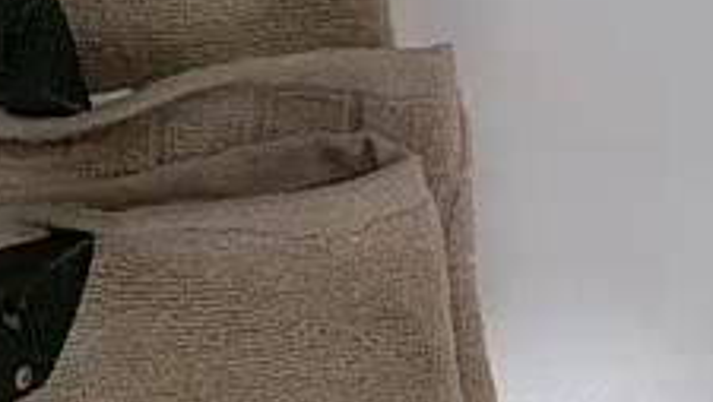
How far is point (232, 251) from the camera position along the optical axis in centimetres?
21.3

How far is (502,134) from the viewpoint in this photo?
26.9 centimetres

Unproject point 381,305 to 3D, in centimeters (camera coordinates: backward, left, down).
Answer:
(-23.0, -0.8, 3.4)

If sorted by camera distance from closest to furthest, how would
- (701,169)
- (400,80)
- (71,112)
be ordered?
(71,112) → (400,80) → (701,169)

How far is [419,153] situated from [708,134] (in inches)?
5.70

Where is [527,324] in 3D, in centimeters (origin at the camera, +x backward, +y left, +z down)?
(-29.6, -7.2, 5.2)

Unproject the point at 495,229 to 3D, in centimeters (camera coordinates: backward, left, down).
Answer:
(-27.9, -5.5, 1.1)

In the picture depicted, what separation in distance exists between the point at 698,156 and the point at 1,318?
0.274 m

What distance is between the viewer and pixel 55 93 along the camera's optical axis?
17.9 centimetres

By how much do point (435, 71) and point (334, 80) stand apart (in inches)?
1.34

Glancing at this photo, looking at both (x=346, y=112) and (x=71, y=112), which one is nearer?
(x=71, y=112)

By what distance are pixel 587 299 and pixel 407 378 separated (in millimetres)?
106

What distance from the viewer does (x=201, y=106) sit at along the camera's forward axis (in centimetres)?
21.6

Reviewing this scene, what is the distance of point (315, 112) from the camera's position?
22.6cm

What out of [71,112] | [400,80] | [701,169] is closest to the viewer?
[71,112]

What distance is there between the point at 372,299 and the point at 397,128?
0.058 meters

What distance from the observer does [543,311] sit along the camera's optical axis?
11.67 inches

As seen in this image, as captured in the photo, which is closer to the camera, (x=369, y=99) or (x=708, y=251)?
(x=369, y=99)

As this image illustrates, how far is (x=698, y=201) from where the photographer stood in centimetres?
30.6

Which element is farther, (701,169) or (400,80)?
(701,169)

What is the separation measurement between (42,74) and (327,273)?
0.104 m

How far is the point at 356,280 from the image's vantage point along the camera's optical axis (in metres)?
0.226

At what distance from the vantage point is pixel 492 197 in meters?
0.275
